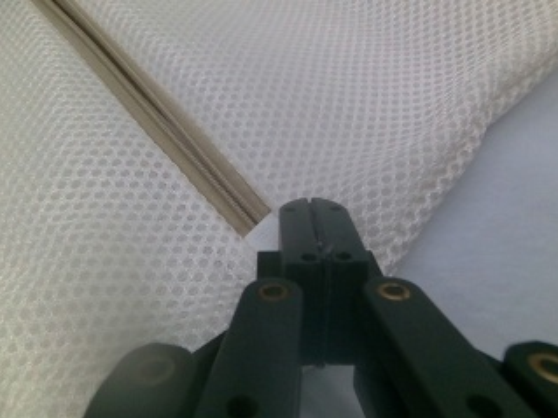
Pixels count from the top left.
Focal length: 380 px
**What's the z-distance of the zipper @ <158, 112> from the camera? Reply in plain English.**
I'd estimate 5.3 inches.

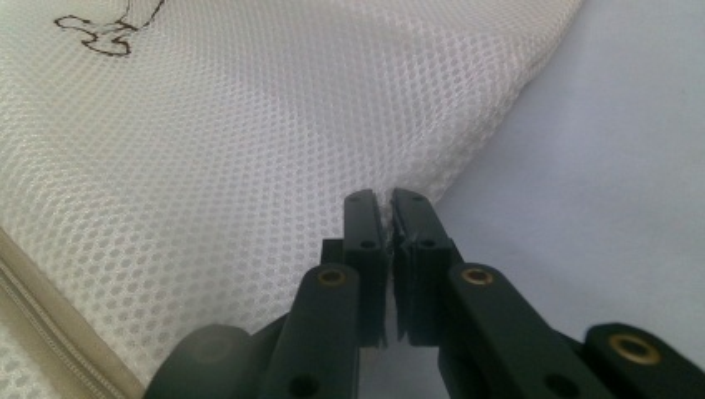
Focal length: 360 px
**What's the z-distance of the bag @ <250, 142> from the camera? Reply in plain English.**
I'd estimate 6.3 inches.

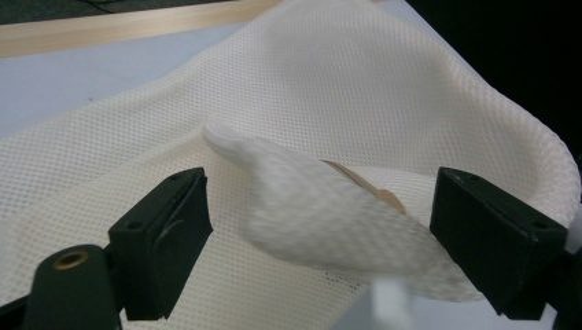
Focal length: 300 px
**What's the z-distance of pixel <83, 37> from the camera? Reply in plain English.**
I'd estimate 11.3 inches.

